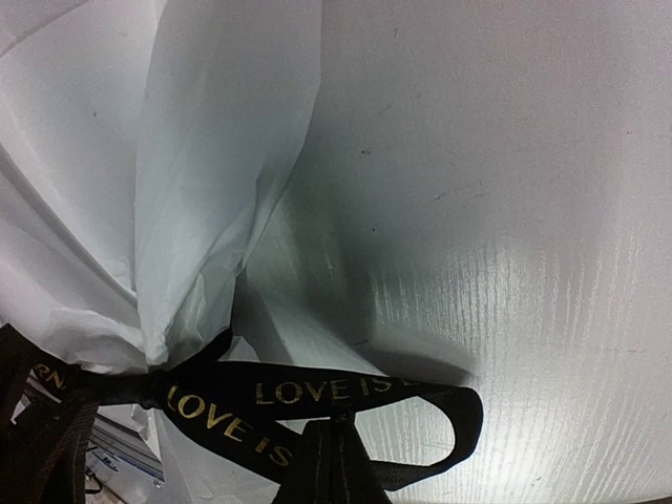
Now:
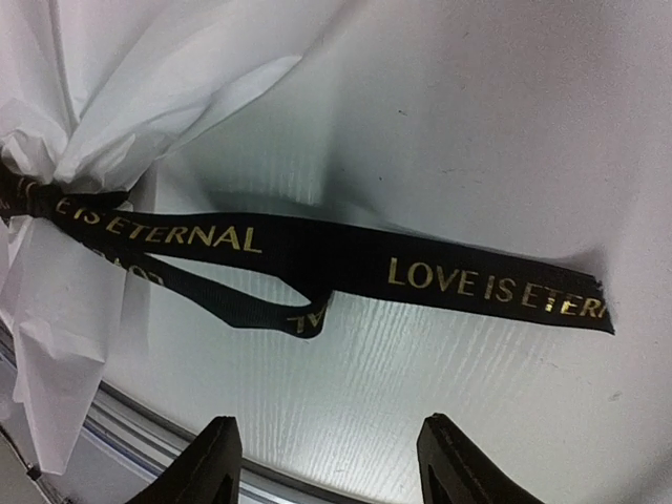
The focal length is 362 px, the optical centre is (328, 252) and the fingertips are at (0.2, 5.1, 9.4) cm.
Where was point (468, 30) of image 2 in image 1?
[395, 25]
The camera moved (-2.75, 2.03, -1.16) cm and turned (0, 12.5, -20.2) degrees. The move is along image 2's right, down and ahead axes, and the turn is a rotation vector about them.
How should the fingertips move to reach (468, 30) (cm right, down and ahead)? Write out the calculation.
Match in image 1: (395, 25)
Lens distortion: too large to triangulate
Depth ≈ 10.1 cm
Right of the camera ≈ 4.8 cm
Down from the camera ≈ -7.5 cm
From the fingertips = (right, down, depth) - fingertips = (4.8, -7.5, 10.1) - (0.2, 5.1, 9.4) = (4.6, -12.6, 0.7) cm
Would the fingertips close on that exact spot? no
